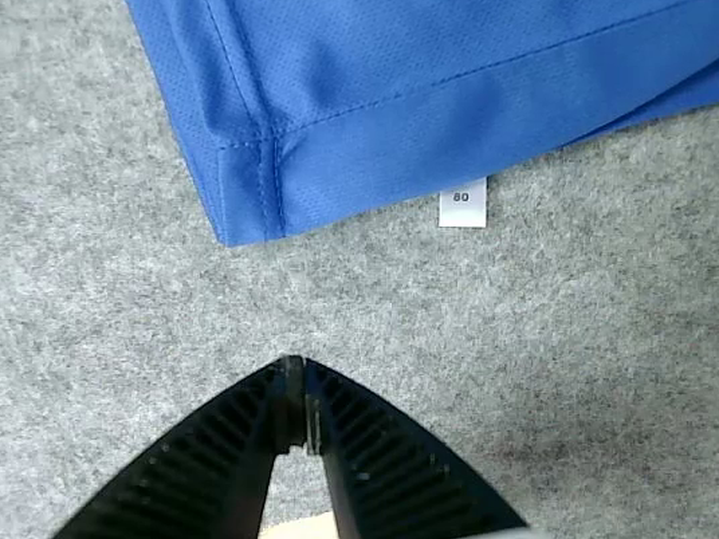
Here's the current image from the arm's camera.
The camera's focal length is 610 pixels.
How far from the camera would you say pixel x=475, y=282 is?
A: 201mm B: 107mm
A
How far from the camera would you say pixel x=670, y=220 is?
A: 196mm B: 426mm
A
How far from the camera would you say pixel x=94, y=447 is?
A: 220mm B: 448mm C: 916mm
A
How far from the camera would you say pixel x=606, y=191 is?
A: 288mm B: 192mm
B
How far from the camera would you say pixel x=86, y=107 is?
A: 1440mm B: 181mm C: 361mm D: 721mm
B
How far from the camera would you say pixel x=275, y=333 is?
A: 206mm B: 95mm
A
Pixel x=475, y=282 from pixel x=94, y=447, distance?
A: 74mm B: 149mm
B
